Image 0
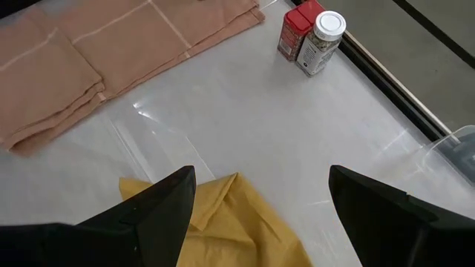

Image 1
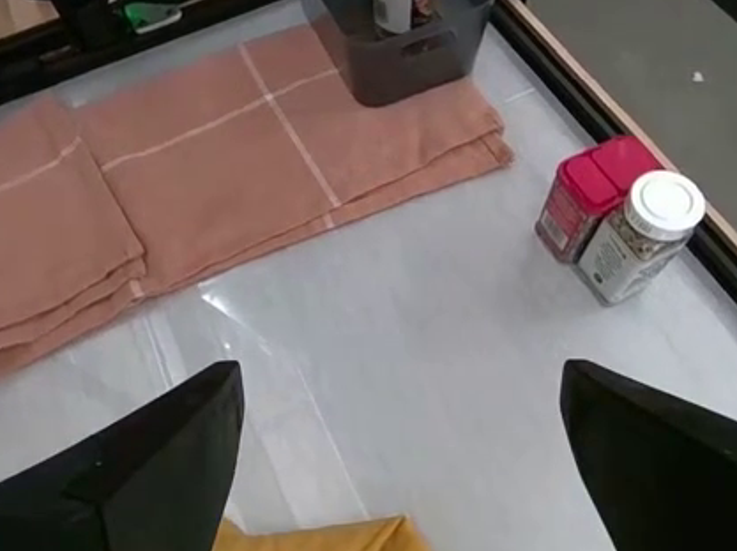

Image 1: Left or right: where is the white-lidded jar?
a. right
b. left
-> a.
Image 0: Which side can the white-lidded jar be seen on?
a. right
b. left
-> a.
